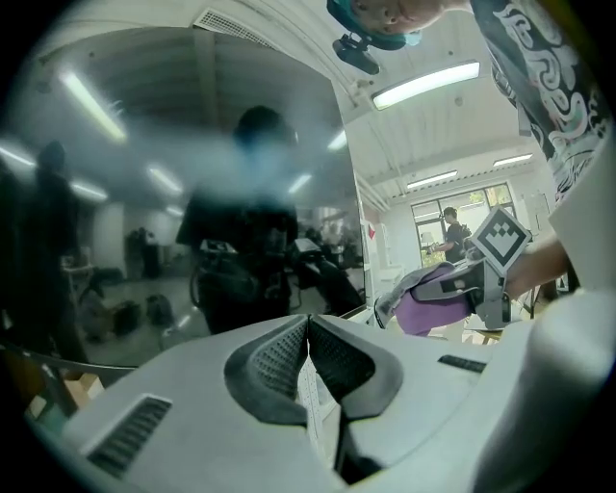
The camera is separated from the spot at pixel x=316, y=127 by 11 inches.
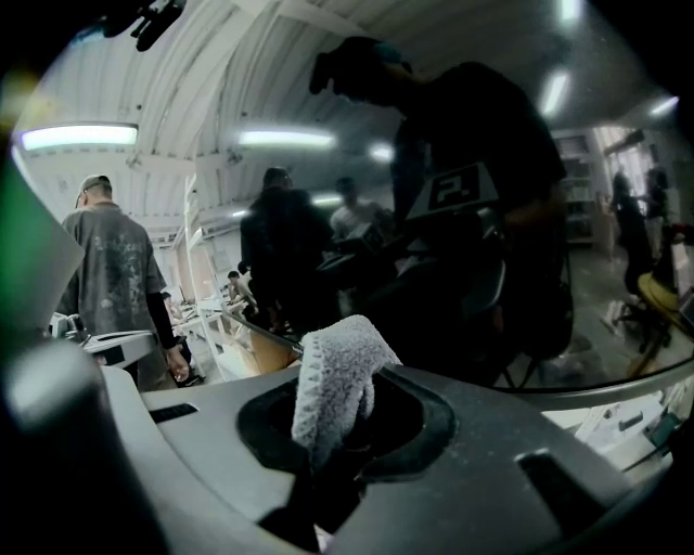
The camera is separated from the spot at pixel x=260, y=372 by 28 inches.
